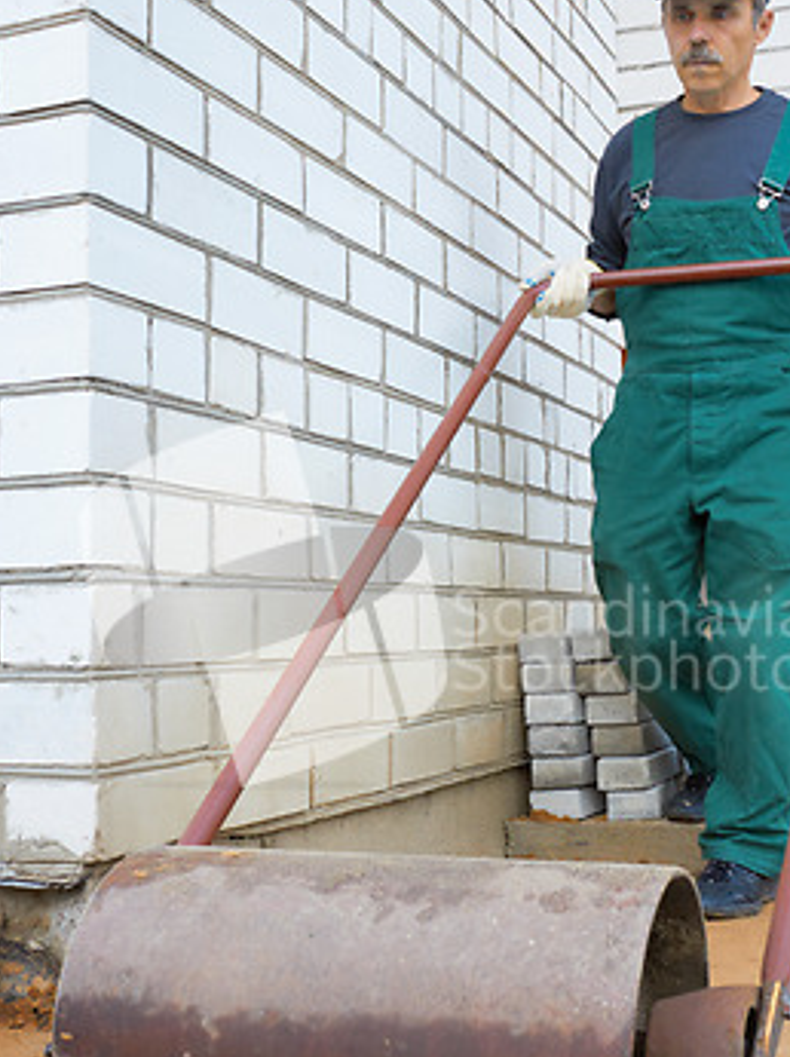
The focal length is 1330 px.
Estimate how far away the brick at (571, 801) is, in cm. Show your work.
Opposite edges: (529, 806), (604, 803)
Physical size: about 21.7 cm
Apparent size = sqrt((604 - 529)^2 + (806 - 803)^2) = 75 px
Distance from the camera = focal length * physical size / apparent size = 1330 * 21.7 / 75 = 384.8 cm
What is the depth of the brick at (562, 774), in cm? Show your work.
Opposite edges: (530, 775), (595, 771)
Physical size: about 19.1 cm
Apparent size = sqrt((595 - 530)^2 + (775 - 771)^2) = 65 px
Distance from the camera = focal length * physical size / apparent size = 1330 * 19.1 / 65 = 390.8 cm
